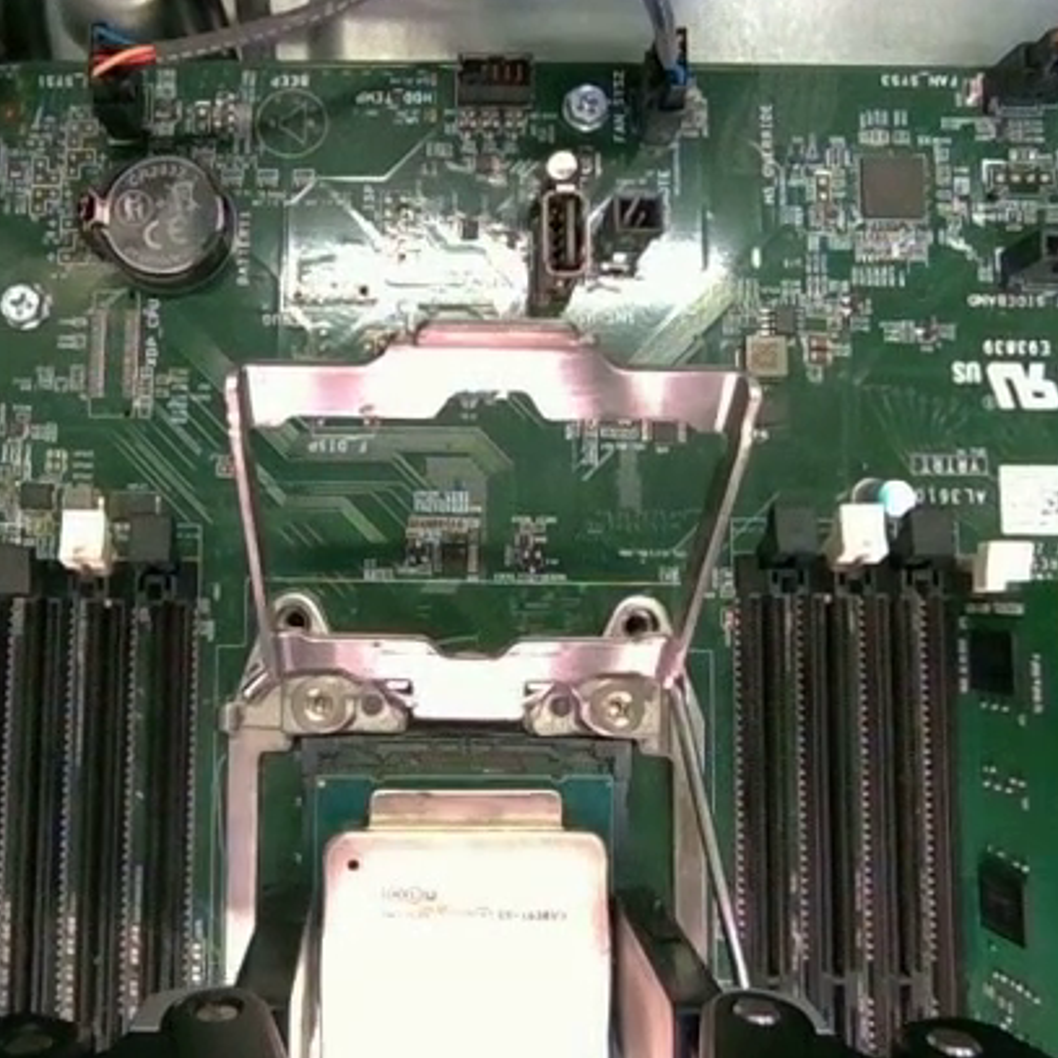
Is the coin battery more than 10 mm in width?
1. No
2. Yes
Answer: 2
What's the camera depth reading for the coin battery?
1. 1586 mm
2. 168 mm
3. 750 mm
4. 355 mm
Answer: 2
